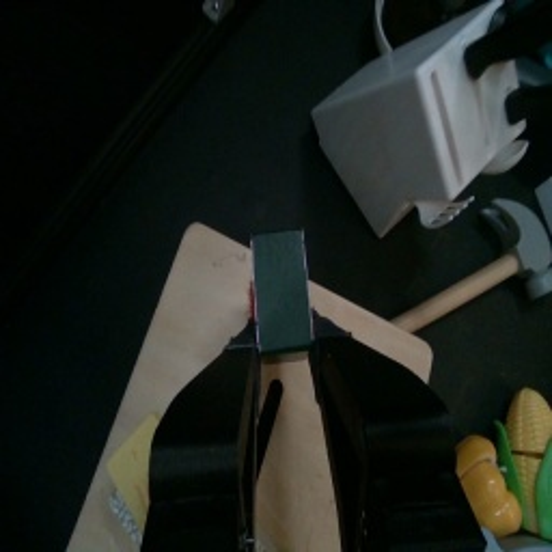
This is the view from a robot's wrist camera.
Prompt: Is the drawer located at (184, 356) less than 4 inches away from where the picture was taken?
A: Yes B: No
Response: B

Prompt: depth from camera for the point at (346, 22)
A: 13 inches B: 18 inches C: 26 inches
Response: A

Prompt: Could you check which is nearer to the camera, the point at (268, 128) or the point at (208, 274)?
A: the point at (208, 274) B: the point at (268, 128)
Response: A

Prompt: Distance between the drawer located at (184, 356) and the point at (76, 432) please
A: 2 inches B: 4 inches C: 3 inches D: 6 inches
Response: D

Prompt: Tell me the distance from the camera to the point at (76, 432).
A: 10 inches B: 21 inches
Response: A

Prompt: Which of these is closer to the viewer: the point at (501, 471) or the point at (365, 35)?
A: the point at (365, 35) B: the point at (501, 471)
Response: B

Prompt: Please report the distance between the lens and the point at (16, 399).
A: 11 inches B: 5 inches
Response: A

